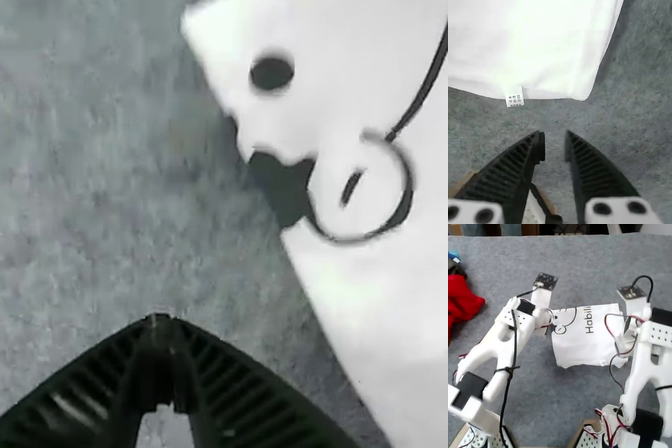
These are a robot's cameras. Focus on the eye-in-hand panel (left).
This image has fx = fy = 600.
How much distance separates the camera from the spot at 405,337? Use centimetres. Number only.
16.3
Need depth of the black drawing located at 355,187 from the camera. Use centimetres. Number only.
15.9
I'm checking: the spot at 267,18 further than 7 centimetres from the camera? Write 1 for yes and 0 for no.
1
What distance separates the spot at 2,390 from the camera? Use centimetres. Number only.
17.4
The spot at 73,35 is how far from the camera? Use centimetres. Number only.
16.0
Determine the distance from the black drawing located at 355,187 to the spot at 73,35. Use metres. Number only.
0.084
